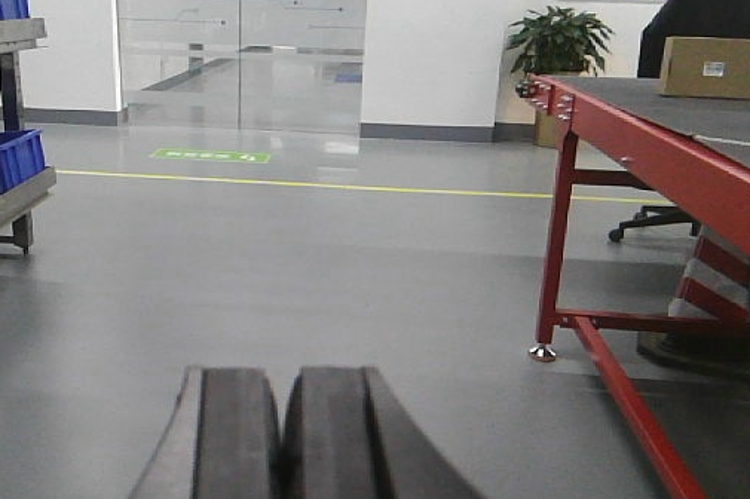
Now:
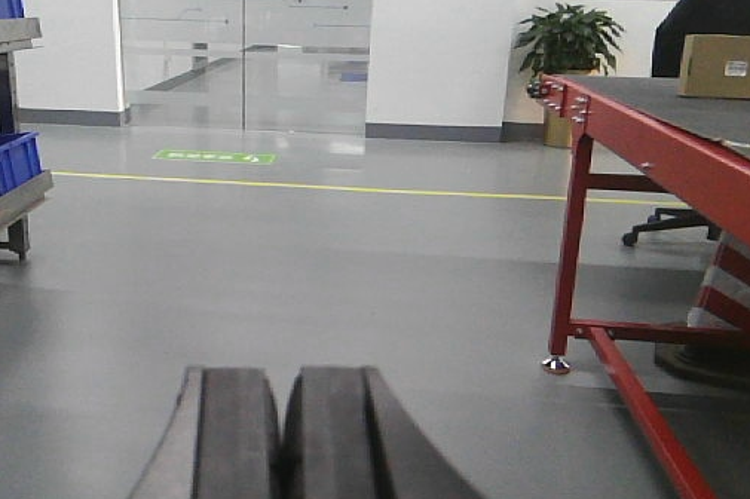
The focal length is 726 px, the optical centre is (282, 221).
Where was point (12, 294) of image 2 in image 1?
[17, 287]
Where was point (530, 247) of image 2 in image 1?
[520, 242]
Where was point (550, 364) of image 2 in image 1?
[537, 352]
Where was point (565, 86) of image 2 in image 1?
[552, 86]
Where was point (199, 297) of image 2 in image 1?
[199, 290]
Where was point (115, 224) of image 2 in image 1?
[115, 221]
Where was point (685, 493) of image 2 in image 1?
[662, 470]
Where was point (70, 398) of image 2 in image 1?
[76, 385]
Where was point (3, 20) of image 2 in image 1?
[10, 20]
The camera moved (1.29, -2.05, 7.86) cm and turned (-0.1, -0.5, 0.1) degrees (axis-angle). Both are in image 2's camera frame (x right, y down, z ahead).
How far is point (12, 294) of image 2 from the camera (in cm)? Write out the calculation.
Same point in image 1: (17, 287)
Lens distortion: small
Corrected for the turn = (17, 287) rotated by (0.1, 0.5, -0.1) degrees = (24, 286)
Shift in x = 24 - 12 = 12 px
Pixels from centre = 24 - 282 = -258 px
Depth = (focal length * move right - pixels from centre * move ahead) / shift = (726 * 1.29 - (-258) * 7.86) / 12 = (936.54 - (-2027.88)) / 12 = 2964.42 / 12 = 247.0 cm
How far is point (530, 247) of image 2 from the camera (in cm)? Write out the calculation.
Same point in image 1: (520, 242)
Lens distortion: small
Corrected for the turn = (520, 242) rotated by (0.1, 0.5, -0.1) degrees = (527, 240)
Shift in y = 240 - 247 = -7 px, too small to triangulate
Depth: about 302.3 cm
